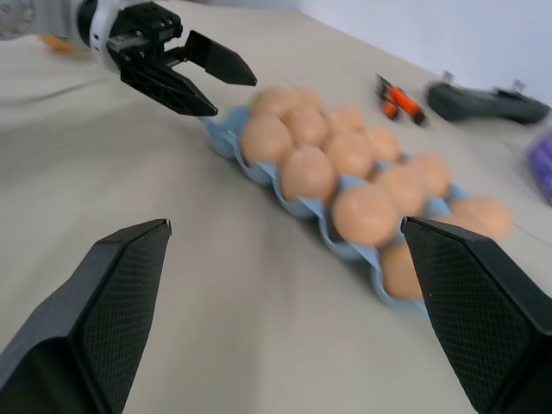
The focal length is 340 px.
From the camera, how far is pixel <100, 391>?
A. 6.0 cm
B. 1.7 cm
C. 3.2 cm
A
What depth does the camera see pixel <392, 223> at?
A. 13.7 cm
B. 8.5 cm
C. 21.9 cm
C
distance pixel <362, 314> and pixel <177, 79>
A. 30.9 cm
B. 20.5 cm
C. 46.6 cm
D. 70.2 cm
B
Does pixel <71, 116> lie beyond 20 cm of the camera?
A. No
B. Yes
B
